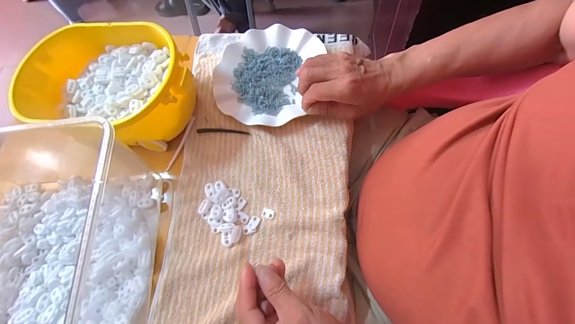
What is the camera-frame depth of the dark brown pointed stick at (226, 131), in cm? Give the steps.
Edges: (196, 130), (248, 132)
True span across the line of sight ≈ 8.1 cm
Span in the image = √((248 - 196)² + (132 - 130)²) = 52 px
Focal length ≈ 260 px
Depth = focal length · true span / span in the image = 260 · 8.1 / 52 = 40.5 cm
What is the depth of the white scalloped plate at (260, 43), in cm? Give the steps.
Edges: (223, 53), (326, 53)
True span across the line of sight ≈ 16.8 cm
Span in the image = 326 - 223 = 103 px
Depth = focal length · true span / span in the image = 260 · 16.8 / 103 = 42.4 cm
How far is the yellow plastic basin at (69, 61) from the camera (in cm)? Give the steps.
Edges: (8, 89), (195, 89)
True span across the line of sight ≈ 28.1 cm
Span in the image = 195 - 8 = 187 px
Depth = focal length · true span / span in the image = 260 · 28.1 / 187 = 39.1 cm
